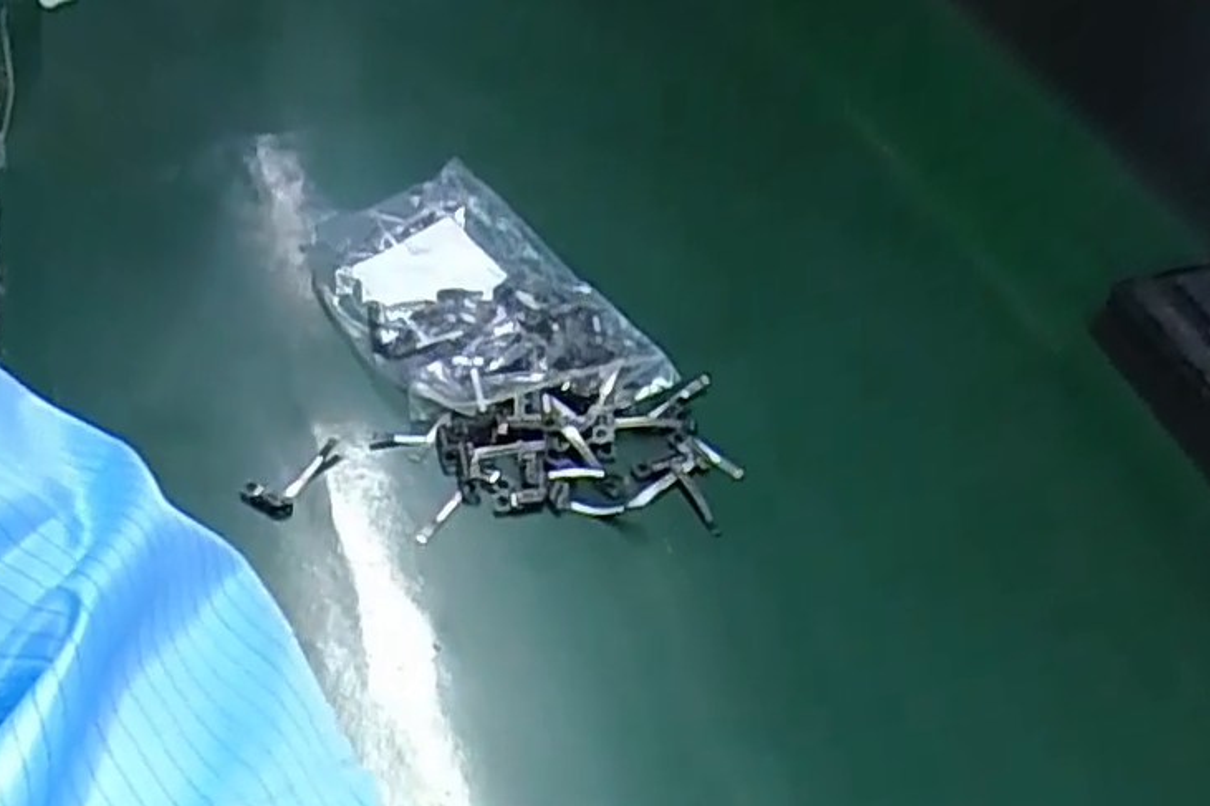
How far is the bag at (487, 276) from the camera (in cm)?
41.4
